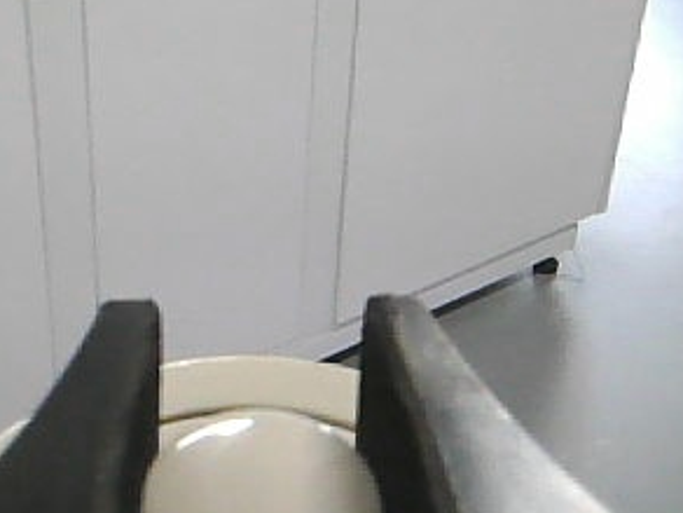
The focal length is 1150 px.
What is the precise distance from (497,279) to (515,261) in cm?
3.9

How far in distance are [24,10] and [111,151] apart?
199 mm

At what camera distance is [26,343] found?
1269 mm

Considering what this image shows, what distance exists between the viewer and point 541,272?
6.020ft

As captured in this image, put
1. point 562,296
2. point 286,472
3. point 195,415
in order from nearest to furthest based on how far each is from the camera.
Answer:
point 286,472 → point 195,415 → point 562,296

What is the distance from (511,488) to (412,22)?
1318mm

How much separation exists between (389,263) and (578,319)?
33.8 centimetres

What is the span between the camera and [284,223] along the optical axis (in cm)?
141.6

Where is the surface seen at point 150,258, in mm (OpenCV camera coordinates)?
(-216, 3, 1315)

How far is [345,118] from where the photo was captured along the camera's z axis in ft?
4.546

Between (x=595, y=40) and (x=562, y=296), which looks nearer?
(x=595, y=40)

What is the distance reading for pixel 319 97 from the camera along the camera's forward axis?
134.2cm

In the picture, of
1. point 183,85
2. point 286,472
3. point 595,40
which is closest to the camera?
point 286,472

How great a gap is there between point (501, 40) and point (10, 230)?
670 mm

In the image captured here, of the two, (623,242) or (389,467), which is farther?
(623,242)

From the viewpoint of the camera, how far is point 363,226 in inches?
59.35

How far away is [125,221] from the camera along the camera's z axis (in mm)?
1263

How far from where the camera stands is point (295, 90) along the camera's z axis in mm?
1312

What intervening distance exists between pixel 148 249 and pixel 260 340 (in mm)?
257

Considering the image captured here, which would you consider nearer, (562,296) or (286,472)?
(286,472)

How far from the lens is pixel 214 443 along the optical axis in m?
0.100

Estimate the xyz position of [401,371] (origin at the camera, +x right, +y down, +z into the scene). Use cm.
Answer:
(0.5, 1.0, 10.4)

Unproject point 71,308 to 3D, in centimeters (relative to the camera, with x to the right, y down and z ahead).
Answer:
(-29.8, 5.7, 128.2)
